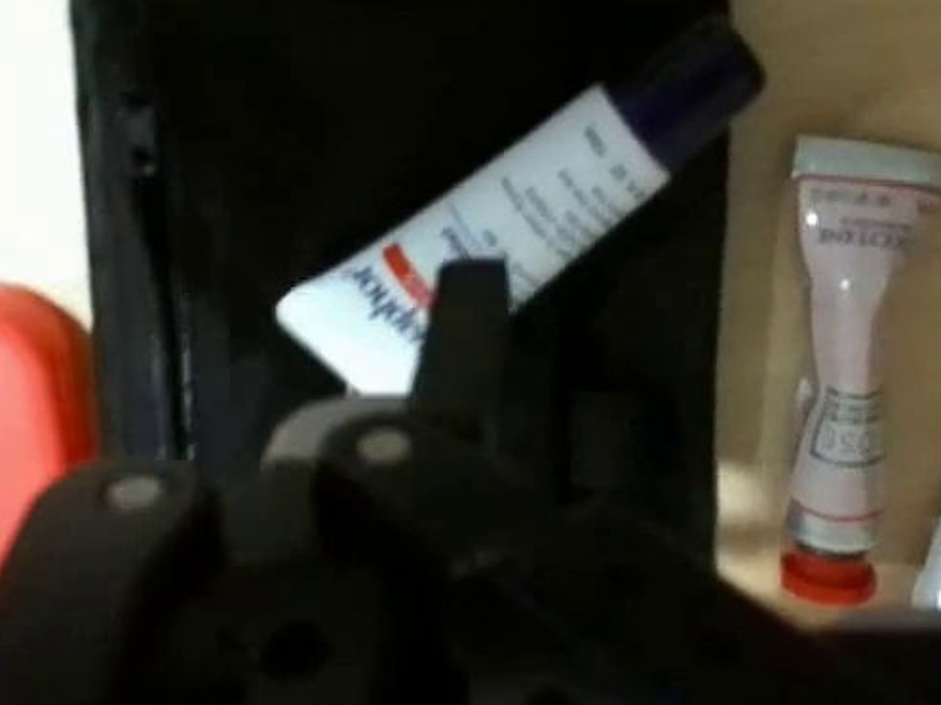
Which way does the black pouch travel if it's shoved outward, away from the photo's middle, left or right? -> Left.
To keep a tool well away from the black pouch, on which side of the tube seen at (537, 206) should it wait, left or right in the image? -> Right.
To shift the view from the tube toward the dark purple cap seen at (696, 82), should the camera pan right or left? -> Right.
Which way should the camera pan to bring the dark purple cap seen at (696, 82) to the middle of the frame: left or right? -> Right.
